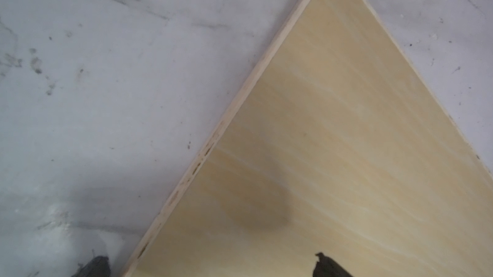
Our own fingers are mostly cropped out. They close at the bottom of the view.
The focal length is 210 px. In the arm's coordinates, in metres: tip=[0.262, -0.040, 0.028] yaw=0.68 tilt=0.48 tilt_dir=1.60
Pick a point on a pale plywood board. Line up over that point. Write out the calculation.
Pale plywood board: at (343, 168)
Going straight down, the gripper lands at: (208, 251)
Offset right in the picture ~ 0.083 m
Offset up in the picture ~ 0.037 m
Picture right, in the arm's axes = (cos(yaw), sin(yaw)) = (cos(0.68), sin(0.68)) = (0.778, 0.629)
Picture up, in the arm's axes = (-sin(yaw), cos(yaw)) = (-0.629, 0.778)
Move = offset right * picture right + offset up * picture up = 0.083 * (0.778, 0.629) + 0.037 * (-0.629, 0.778) = (0.041, 0.081) m
Goal = tip + move = (0.262, -0.040) + (0.041, 0.081) = (0.303, 0.041) m
Distance to move = sqrt(0.041**2 + 0.081**2) = 0.091 m
Lined up already (within 0.02 m)? 0.091 >= 0.02, so no
